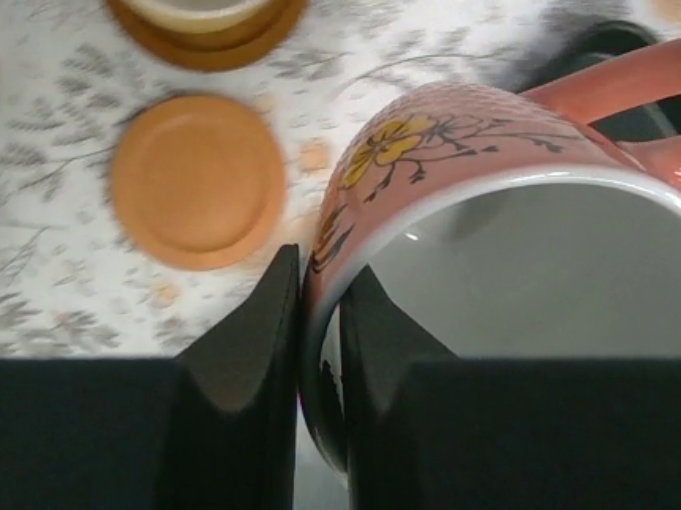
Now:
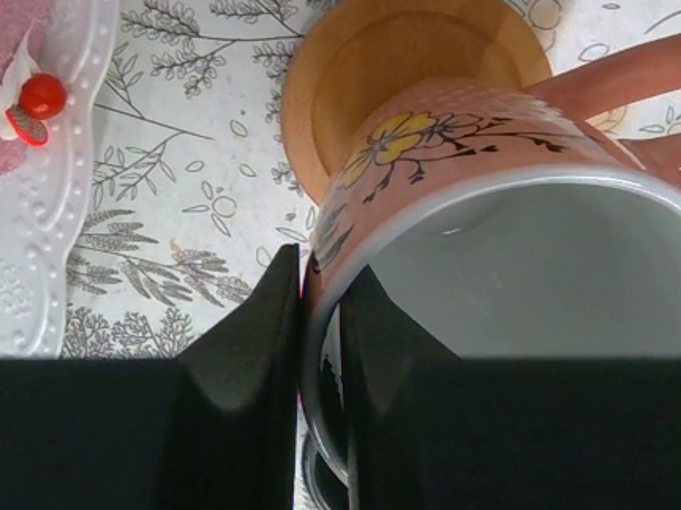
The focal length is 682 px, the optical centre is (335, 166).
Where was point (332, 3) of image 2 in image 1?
[130, 123]
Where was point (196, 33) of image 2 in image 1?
[44, 160]
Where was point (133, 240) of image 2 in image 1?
[21, 316]
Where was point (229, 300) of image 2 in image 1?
[101, 345]
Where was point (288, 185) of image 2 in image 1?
[126, 249]
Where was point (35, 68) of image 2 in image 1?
out of view
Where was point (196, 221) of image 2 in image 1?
[66, 290]
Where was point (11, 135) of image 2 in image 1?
out of view
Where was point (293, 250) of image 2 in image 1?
on the gripper
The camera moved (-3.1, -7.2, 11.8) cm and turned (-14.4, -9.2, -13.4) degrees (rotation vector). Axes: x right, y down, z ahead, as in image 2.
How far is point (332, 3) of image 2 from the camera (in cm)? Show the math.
Same point in image 1: (130, 123)
Lens distortion: small
With the camera's turn undone = (130, 123) rotated by (14.4, 9.2, 13.4) degrees = (272, -86)
Parallax in y = -86 − 3 = -89 px
Pixels from centre = -86 − 166 = -252 px
Depth = (focal length × move down − pixels from centre × move ahead) / parallax = (682 × (-7.2) − (-252) × 11.8) / (-89) = (-4910.4 − (-2973.6)) / (-89) = -1936.8 / (-89) = 21.8 cm
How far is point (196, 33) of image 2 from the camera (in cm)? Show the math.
Same point in image 1: (44, 160)
Lens distortion: small
With the camera's turn undone = (44, 160) rotated by (14.4, 9.2, 13.4) degrees = (185, -65)
Parallax in y = -65 − 33 = -98 px
Pixels from centre = -65 − 166 = -231 px
Depth = (focal length × move down − pixels from centre × move ahead) / parallax = (682 × (-7.2) − (-231) × 11.8) / (-98) = (-4910.4 − (-2725.8)) / (-98) = -2184.6 / (-98) = 22.3 cm
